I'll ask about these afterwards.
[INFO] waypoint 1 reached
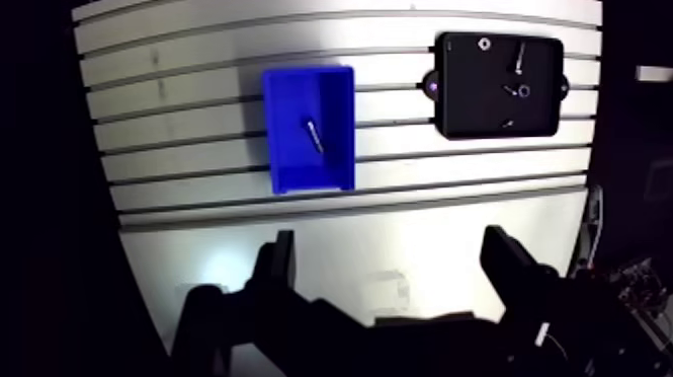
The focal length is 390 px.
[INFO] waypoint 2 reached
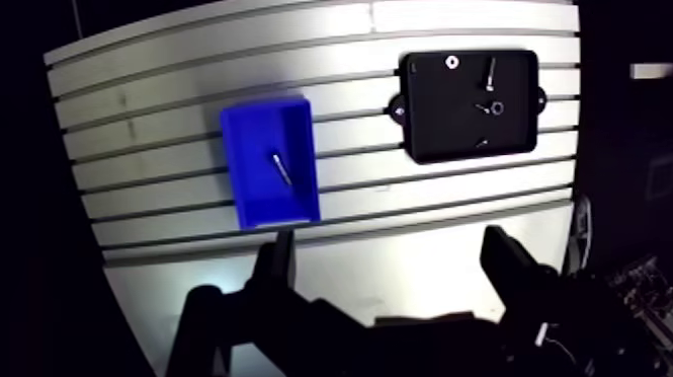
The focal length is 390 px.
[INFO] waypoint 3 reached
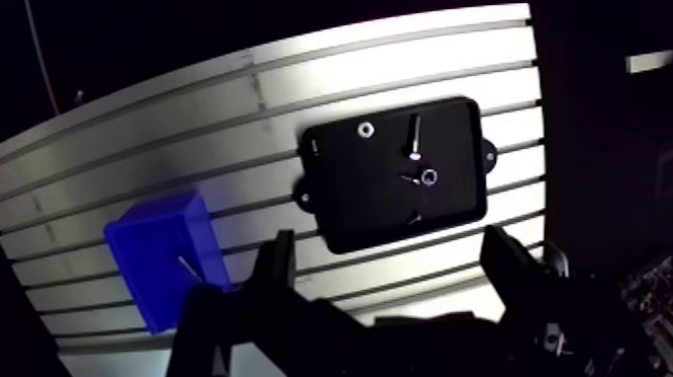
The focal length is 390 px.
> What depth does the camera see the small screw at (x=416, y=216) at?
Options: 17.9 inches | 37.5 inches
17.9 inches
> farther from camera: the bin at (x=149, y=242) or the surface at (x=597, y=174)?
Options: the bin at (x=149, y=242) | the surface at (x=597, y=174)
the surface at (x=597, y=174)
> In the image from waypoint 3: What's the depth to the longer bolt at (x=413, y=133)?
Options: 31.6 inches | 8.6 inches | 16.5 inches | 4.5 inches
16.5 inches
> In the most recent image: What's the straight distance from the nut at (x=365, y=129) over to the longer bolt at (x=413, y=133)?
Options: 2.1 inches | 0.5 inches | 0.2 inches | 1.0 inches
2.1 inches
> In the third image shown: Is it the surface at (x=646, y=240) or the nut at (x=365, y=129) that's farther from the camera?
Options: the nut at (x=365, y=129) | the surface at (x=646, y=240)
the surface at (x=646, y=240)
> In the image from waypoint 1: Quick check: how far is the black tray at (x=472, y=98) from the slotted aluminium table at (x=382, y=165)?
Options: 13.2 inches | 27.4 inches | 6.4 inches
6.4 inches
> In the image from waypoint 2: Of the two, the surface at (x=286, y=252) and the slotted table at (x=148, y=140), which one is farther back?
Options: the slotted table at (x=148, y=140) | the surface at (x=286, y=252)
the slotted table at (x=148, y=140)
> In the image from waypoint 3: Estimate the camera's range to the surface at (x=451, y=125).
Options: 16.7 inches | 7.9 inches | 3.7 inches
16.7 inches
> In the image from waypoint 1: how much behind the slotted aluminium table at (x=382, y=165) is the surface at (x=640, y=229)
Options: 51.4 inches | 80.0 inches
51.4 inches
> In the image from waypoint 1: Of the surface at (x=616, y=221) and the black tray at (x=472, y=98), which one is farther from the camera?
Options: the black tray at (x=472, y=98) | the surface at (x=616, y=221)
the surface at (x=616, y=221)
